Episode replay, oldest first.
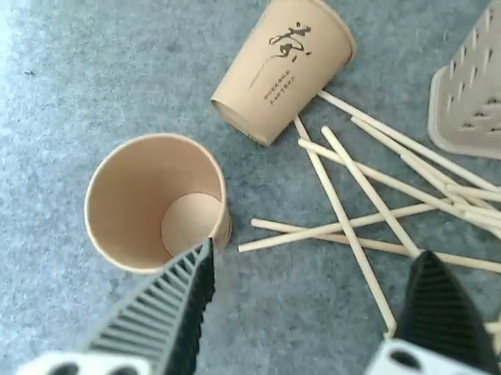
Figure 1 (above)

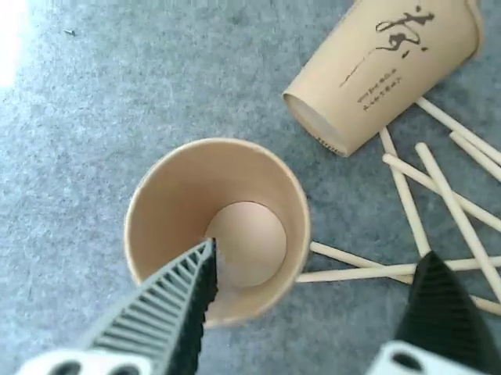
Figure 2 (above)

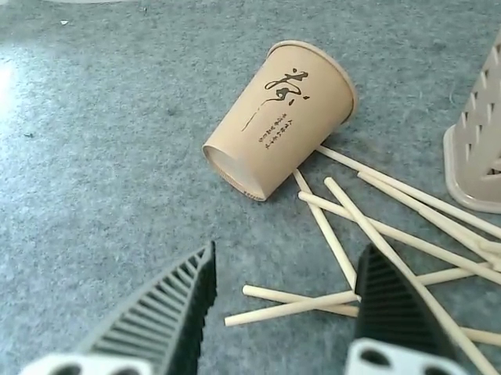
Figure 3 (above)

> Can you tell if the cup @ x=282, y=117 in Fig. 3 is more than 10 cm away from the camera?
Yes
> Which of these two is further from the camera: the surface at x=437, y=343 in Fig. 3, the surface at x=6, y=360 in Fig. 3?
surface at x=6, y=360 in Fig. 3
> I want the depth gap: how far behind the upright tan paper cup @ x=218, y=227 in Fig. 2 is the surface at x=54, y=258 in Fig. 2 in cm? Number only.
3.1
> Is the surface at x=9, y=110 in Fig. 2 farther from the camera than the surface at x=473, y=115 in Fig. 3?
Yes
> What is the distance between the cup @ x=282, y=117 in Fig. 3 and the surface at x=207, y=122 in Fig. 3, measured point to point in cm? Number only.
9.5
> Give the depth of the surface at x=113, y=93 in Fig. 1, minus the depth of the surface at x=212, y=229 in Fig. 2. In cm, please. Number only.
9.1
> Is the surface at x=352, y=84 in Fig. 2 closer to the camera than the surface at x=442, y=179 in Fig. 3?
Yes
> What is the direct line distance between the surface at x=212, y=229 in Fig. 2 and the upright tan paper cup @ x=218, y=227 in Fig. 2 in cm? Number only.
0.3
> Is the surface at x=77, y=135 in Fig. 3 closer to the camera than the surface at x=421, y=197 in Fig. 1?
No
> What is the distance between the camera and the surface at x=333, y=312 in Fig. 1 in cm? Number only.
22.8
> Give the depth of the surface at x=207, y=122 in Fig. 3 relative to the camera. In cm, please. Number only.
27.0
